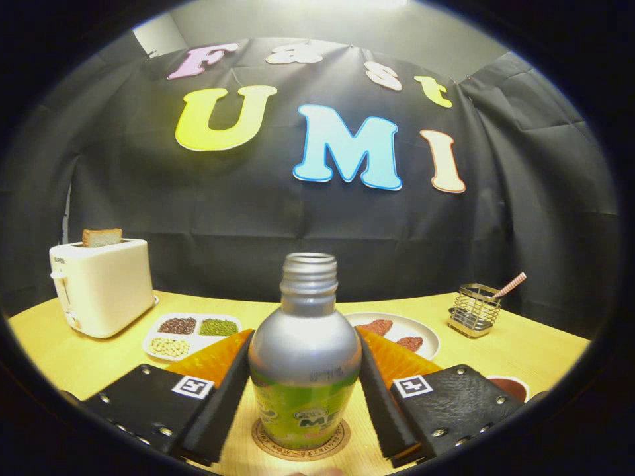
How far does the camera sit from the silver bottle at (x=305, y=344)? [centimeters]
It's about 9.1 cm away.
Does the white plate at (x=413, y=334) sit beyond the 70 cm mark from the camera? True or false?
false
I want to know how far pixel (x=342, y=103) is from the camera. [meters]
0.568 m, roughly.
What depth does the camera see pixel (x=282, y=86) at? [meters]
Maybe 0.524 m.
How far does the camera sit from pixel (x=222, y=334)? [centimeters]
24.7 cm or so.
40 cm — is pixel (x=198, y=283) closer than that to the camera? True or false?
false
